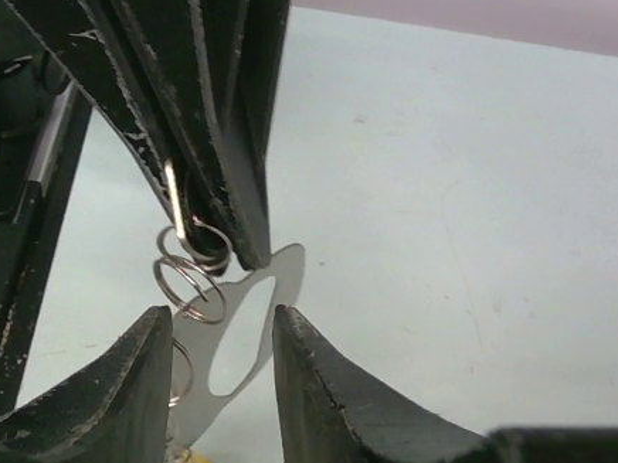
Input: The point at (146, 30): more than 2 inches from the lens or not?
Output: yep
Input: Can you measure the point at (101, 174) to the point at (328, 241)? In inches, please. No need to be exact. Answer in a sentence.
Output: The distance separating the point at (101, 174) and the point at (328, 241) is roughly 7 inches.
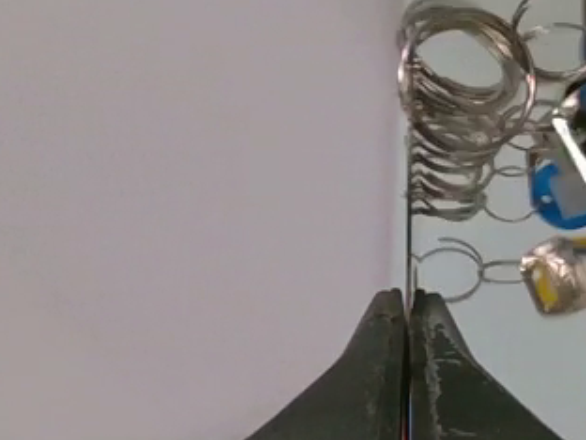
Input: The point at (64, 230): more than 20 inches from the lens or not?
Output: yep
Input: Can you measure the point at (440, 134) to the point at (61, 32)? In inches, please. No need to be exact. Answer in a sentence.
Output: The distance separating the point at (440, 134) and the point at (61, 32) is roughly 22 inches.
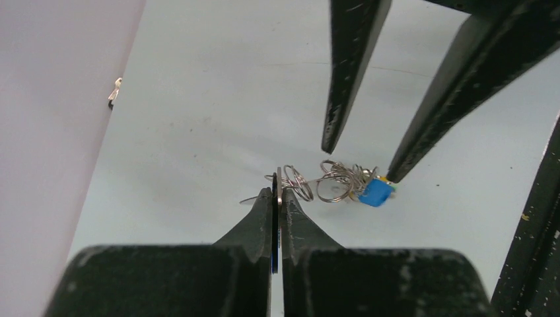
Input: The point at (490, 200): more than 18 inches from the lens or not?
Output: nope
Input: Can you measure the point at (94, 236) to the point at (306, 26)? In inches, please. No need to be exact. Answer in a sentence.
Output: The distance separating the point at (94, 236) and the point at (306, 26) is roughly 23 inches.
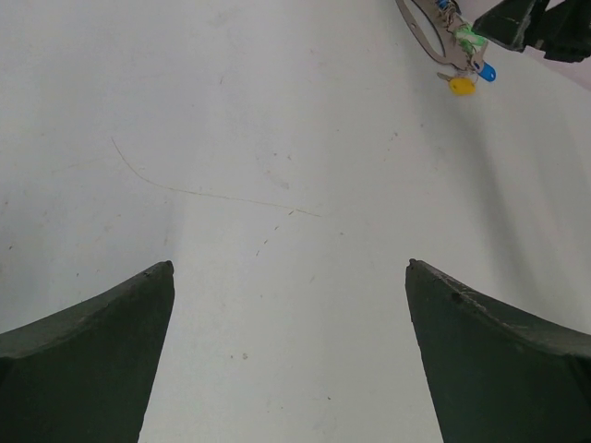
Input: The point at (373, 52): more than 35 inches from the lens or not?
Output: nope
Input: Can you measure the point at (373, 52) to the point at (242, 157)? In inches, please. No need to be exact. Answer in a sentence.
Output: The distance separating the point at (373, 52) and the point at (242, 157) is roughly 9 inches.
